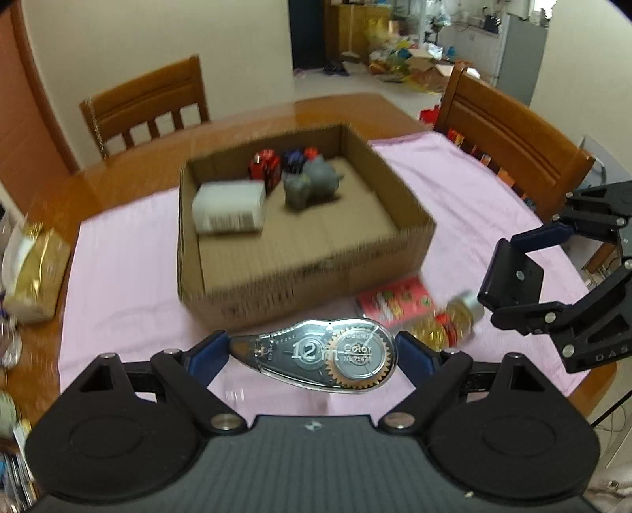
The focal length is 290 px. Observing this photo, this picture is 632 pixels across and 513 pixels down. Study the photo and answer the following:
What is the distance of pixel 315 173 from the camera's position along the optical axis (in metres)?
0.36

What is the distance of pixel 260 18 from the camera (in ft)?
4.60

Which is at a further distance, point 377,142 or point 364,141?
point 377,142

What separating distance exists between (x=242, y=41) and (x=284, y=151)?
1.77 m

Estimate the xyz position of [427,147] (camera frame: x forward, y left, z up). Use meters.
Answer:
(0.482, -0.211, 0.218)

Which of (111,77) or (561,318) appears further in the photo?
(111,77)

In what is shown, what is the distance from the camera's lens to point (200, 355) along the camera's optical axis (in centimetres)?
11.4

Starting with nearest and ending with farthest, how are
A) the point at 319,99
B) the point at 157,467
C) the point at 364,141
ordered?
the point at 157,467 < the point at 364,141 < the point at 319,99

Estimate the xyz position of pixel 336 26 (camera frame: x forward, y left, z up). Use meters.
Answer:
(2.754, -0.292, 2.975)

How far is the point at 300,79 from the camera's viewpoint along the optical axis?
2.79 meters

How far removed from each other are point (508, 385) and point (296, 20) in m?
4.18

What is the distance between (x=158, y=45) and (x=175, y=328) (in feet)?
6.51

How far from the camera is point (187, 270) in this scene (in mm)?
262

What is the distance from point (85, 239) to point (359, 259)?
44.2cm

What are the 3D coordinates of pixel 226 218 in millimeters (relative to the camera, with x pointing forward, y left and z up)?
(326, 99, 54)

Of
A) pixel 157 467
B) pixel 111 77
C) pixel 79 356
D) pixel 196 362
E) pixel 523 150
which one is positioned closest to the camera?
pixel 157 467

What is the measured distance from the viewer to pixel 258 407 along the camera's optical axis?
0.25 m

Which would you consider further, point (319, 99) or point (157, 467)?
point (319, 99)

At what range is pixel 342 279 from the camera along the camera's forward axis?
0.28m

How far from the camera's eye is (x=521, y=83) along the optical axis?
4.396ft

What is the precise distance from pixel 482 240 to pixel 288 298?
10.73 inches

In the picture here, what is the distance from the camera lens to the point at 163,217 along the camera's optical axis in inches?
15.72

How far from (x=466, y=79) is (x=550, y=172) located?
0.930 feet
